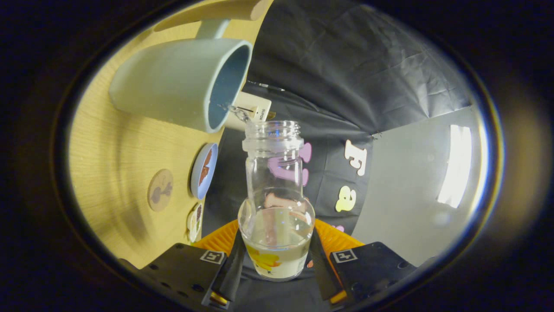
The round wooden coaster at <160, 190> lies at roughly 178 millimetres from the camera.
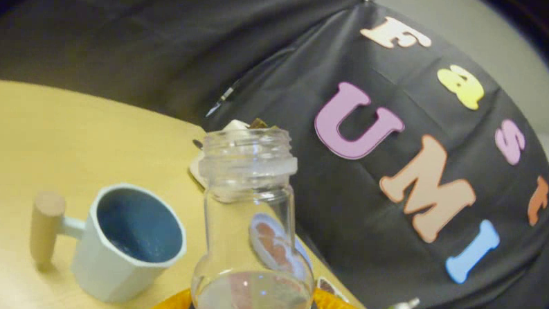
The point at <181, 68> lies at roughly 763 millimetres from the camera.
